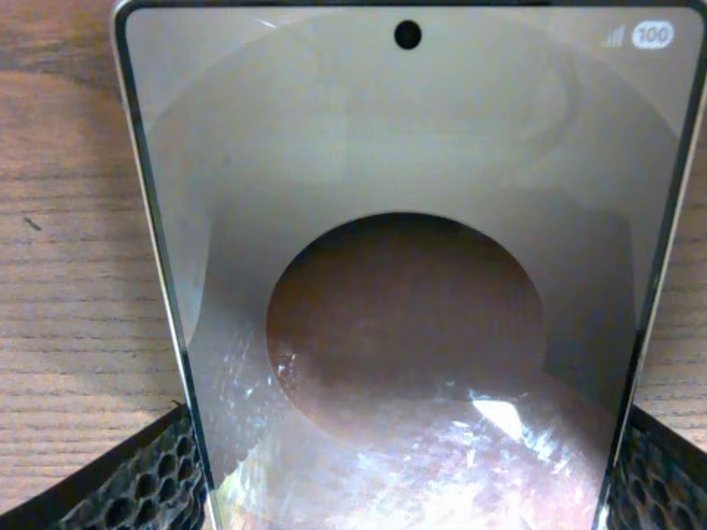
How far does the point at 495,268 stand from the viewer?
75 millimetres

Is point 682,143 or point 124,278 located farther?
point 124,278

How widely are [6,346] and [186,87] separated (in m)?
0.064

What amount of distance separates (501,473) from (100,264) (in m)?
0.083

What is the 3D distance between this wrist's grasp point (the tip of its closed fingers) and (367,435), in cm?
0.7

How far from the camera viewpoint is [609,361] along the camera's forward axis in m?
0.080

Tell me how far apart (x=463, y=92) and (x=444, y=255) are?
25 millimetres

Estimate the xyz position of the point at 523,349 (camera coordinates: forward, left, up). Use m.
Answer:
(0.080, -0.029, -0.015)

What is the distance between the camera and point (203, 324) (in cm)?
8.4

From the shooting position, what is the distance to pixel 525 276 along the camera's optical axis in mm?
75

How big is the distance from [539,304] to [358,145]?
3.9 centimetres

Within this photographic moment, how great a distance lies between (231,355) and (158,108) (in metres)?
0.042

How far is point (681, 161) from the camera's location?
0.067 meters

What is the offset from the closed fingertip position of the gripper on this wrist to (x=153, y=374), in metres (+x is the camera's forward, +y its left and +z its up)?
(0.000, 0.046, 0.013)

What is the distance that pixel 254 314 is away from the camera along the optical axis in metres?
0.083

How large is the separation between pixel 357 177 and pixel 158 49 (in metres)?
0.032

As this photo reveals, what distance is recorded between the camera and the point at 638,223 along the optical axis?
7.1 cm

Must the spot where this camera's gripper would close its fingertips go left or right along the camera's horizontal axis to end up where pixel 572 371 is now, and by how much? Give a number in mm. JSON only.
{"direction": "right", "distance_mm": 31}

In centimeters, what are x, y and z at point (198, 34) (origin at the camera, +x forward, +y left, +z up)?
(6.6, 2.1, 3.1)

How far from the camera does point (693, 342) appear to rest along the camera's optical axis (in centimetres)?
8.3

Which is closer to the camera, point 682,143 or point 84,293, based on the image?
point 682,143

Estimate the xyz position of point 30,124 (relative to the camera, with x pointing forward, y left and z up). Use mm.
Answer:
(78, 50, 22)

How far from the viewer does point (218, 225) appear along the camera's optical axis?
77 mm
